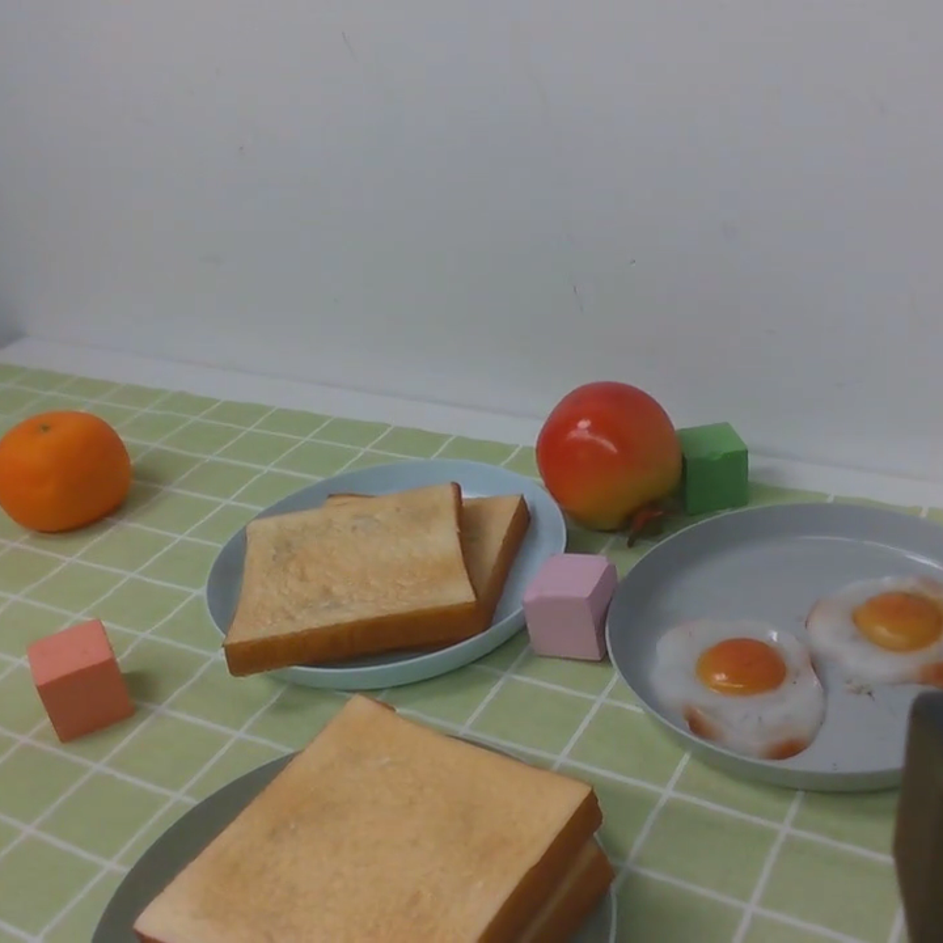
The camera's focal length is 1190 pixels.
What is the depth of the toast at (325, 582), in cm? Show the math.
Real size ≈ 10.9 cm
Edges: (239, 596), (464, 560)
Size in pixels = √((464 - 239)² + (596 - 560)²) = 228 px
Distance = focal length · real size / size in pixels = 1190 · 10.9 / 228 = 56.9 cm
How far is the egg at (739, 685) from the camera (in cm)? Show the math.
Real size ≈ 7.6 cm
Edges: (652, 664), (824, 707)
Size in pixels = √((824 - 652)² + (707 - 664)²) = 177 px
Distance = focal length · real size / size in pixels = 1190 · 7.6 / 177 = 51.1 cm
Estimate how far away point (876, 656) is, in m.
0.52
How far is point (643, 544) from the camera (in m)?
0.63
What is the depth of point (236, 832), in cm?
42.8
